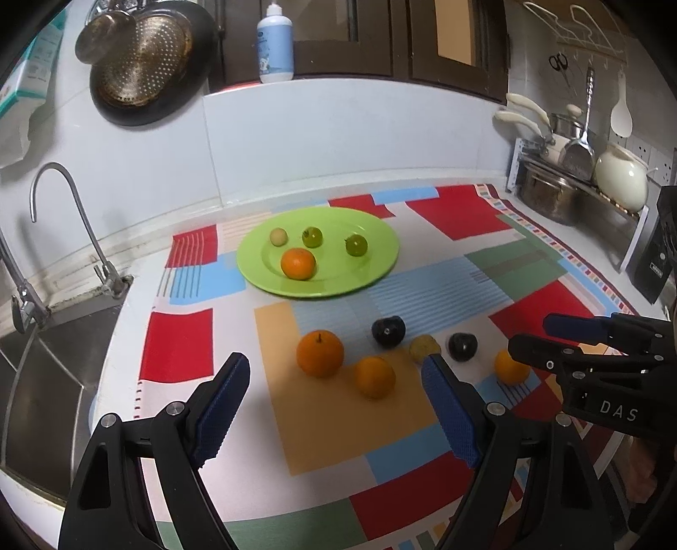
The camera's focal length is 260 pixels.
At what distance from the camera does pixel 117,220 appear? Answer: 34.6 centimeters
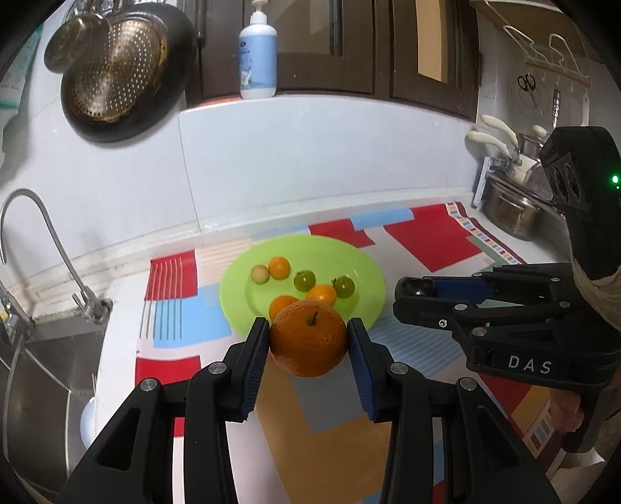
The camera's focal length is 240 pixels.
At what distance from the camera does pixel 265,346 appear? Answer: 10.6 centimeters
